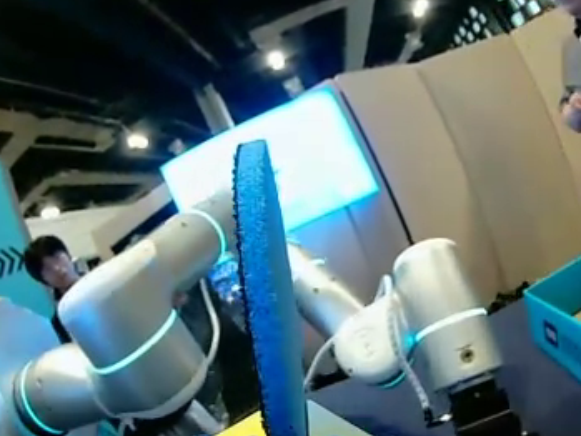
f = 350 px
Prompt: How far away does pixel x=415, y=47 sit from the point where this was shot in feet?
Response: 17.6

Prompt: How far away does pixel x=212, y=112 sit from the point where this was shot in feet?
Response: 17.1

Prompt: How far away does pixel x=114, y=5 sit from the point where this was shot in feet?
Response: 9.7

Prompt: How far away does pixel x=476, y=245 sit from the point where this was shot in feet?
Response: 6.9

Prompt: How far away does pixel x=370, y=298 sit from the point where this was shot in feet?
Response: 6.7

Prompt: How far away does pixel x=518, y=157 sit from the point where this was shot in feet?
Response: 6.7

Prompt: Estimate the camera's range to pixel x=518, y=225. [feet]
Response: 6.8

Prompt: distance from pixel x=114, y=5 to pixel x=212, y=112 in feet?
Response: 8.1

